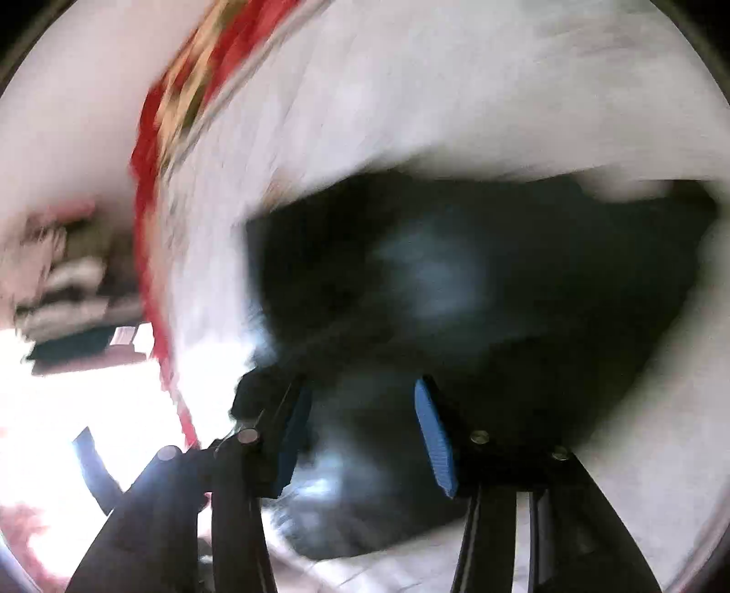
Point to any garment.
x=456, y=274
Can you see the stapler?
No.
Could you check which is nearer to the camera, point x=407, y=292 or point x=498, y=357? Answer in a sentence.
Point x=498, y=357 is the nearer one.
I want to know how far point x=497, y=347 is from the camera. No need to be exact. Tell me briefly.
Estimated at 0.12 m.
